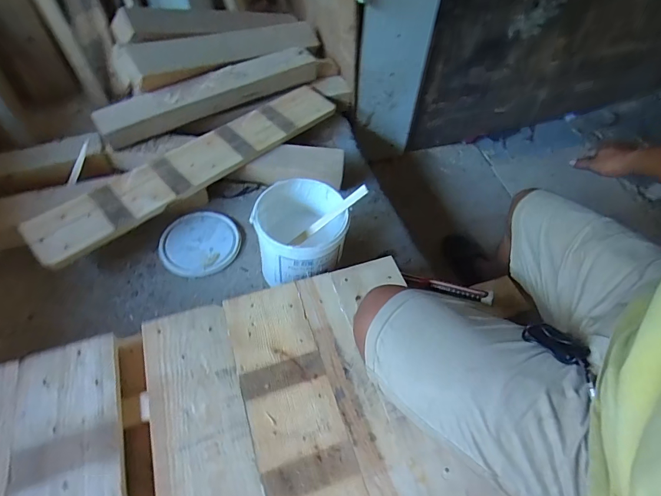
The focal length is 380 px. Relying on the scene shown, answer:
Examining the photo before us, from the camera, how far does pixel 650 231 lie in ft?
5.29

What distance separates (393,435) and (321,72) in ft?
3.52

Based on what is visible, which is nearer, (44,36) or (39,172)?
(39,172)

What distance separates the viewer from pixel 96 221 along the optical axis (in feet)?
2.68

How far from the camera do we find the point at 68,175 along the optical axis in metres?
0.96

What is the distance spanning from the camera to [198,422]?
558 millimetres

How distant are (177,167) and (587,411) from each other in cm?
90.5

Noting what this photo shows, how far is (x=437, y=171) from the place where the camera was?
5.092 feet

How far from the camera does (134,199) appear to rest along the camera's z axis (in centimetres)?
86.9

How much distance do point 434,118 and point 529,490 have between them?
53.73 inches

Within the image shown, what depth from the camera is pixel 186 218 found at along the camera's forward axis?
948mm

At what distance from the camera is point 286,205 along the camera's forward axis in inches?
33.35

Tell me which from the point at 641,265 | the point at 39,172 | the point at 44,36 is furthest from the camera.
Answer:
the point at 44,36

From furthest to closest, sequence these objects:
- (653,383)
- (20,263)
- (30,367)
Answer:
(20,263) → (30,367) → (653,383)

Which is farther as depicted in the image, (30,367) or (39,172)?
(39,172)

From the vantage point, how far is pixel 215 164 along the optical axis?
0.96 m

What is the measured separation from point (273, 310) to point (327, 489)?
28.5cm

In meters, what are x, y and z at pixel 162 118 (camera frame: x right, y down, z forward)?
(-0.444, -0.343, 1.012)

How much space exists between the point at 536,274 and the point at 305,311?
400 mm

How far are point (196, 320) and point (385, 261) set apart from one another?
1.201 ft

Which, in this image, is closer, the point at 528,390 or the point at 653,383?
the point at 653,383

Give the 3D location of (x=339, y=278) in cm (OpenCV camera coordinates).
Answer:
(1.7, 5.8, 72.1)

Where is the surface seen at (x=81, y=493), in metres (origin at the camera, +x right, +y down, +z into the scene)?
(-0.326, 0.321, 0.501)
